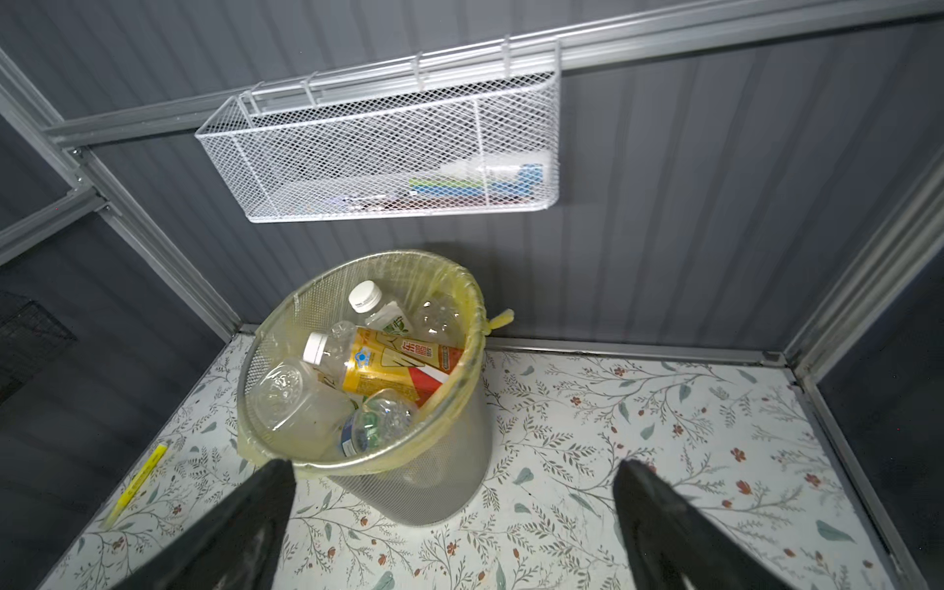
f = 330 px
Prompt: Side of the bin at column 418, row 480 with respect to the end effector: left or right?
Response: Left.

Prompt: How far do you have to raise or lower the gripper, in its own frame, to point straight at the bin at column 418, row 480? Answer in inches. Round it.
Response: Down: 10 inches.

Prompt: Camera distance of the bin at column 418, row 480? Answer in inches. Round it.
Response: Roughly 14 inches.

